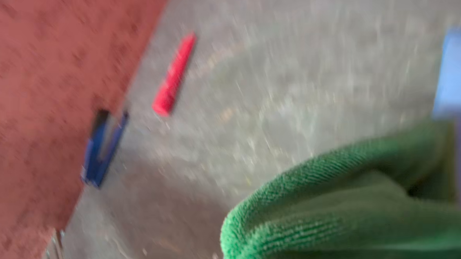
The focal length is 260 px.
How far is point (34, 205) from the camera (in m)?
0.613
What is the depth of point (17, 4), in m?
0.536
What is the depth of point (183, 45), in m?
0.490
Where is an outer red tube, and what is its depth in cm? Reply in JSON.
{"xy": [169, 87], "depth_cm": 45.1}
